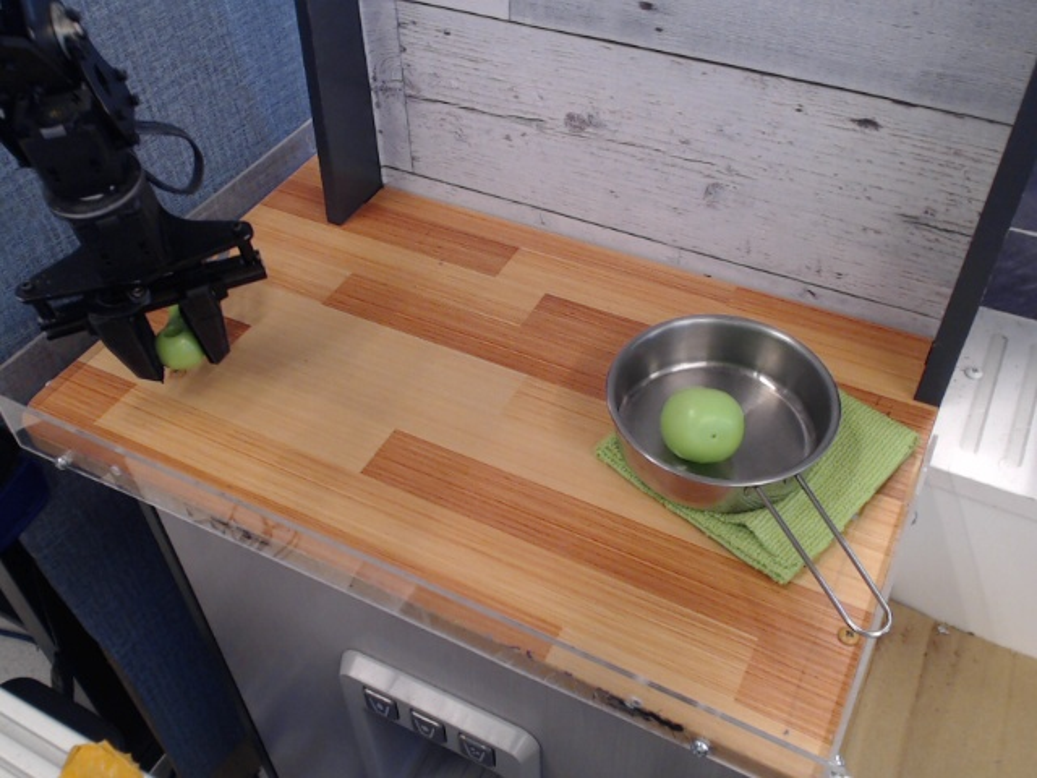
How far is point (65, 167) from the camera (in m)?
0.38
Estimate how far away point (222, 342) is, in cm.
46.8
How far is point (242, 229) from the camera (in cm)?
43.8
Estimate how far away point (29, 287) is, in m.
0.43
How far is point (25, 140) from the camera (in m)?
0.36
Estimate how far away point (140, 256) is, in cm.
41.9
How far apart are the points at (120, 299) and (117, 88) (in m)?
0.10
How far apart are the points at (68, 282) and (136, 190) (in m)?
0.06
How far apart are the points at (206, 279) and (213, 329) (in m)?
0.03
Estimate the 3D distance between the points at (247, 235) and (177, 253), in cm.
3.1
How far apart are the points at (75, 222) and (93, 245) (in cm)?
1.9
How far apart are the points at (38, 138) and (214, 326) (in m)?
0.12
